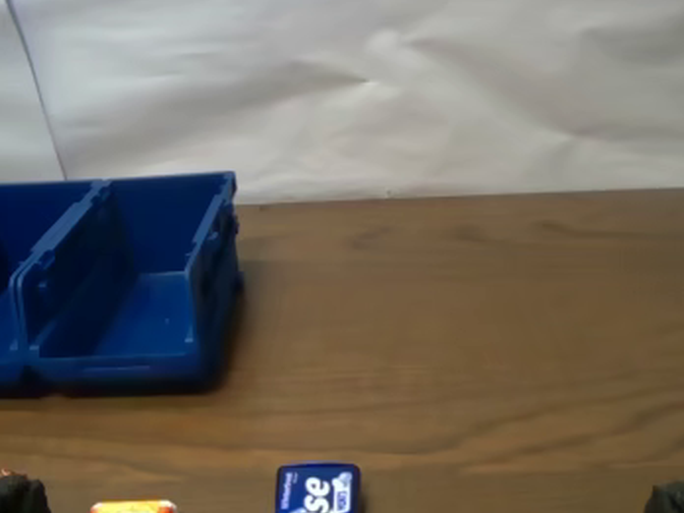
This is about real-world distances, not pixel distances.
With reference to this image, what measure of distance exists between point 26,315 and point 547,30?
446 millimetres

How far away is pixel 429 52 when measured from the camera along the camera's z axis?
1.789ft

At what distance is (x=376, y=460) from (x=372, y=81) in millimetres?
345

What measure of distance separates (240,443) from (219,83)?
1.098 ft

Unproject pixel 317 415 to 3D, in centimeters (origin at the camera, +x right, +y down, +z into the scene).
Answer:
(-1.4, 9.0, 36.0)

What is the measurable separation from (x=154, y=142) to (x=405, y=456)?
39.0cm

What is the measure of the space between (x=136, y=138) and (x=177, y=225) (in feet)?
0.469

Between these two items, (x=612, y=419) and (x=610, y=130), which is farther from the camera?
(x=610, y=130)

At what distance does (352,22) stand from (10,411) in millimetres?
383

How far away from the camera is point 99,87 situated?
0.568m

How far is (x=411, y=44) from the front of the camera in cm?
54.3

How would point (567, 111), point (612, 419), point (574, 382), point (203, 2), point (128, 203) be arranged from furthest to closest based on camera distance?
point (567, 111) > point (203, 2) > point (128, 203) > point (574, 382) > point (612, 419)

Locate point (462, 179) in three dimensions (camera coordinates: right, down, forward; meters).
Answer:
(0.113, -0.071, 0.601)

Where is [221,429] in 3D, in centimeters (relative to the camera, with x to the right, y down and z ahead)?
(-6.7, 9.6, 35.4)

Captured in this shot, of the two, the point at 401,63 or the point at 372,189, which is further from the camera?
the point at 372,189

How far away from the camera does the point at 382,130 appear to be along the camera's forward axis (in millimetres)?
579

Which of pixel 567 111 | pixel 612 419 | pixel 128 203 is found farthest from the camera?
pixel 567 111

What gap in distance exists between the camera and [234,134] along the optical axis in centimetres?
58.4

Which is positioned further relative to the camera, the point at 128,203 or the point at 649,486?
the point at 128,203

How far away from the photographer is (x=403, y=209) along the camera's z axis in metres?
0.598

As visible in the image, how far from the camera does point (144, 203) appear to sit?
0.482 m

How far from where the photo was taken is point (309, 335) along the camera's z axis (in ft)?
1.413

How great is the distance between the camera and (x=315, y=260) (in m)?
0.520
